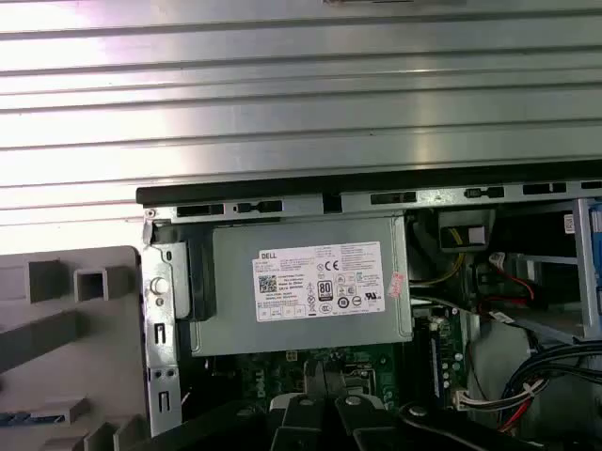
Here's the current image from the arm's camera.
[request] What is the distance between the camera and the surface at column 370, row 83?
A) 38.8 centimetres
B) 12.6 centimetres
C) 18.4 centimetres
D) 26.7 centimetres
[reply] A) 38.8 centimetres
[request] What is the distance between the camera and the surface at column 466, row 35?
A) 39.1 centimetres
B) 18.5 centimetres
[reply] A) 39.1 centimetres
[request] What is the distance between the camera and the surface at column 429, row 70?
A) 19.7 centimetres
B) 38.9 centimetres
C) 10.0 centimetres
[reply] B) 38.9 centimetres
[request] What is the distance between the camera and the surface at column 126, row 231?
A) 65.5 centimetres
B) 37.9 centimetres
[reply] B) 37.9 centimetres
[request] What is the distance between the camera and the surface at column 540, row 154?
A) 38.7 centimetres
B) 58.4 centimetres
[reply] A) 38.7 centimetres
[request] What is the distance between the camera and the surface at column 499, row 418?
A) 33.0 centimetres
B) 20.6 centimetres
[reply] A) 33.0 centimetres
